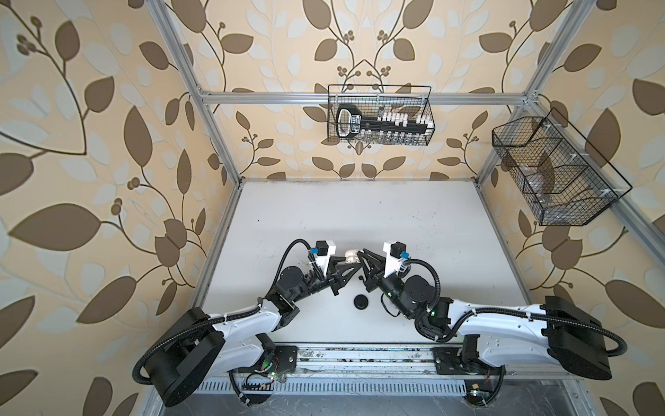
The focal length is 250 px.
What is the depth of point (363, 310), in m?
0.847
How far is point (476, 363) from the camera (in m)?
0.644
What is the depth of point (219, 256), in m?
0.992
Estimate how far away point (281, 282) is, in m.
0.605
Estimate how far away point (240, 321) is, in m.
0.513
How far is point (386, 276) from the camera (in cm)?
62.9
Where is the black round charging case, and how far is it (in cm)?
(361, 302), 84.8 cm
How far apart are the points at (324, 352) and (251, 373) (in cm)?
21.4
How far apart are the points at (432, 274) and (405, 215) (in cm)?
59.4
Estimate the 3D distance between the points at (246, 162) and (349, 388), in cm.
98.2
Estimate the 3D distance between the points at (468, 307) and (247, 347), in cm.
51.0
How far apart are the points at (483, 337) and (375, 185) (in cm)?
75.5
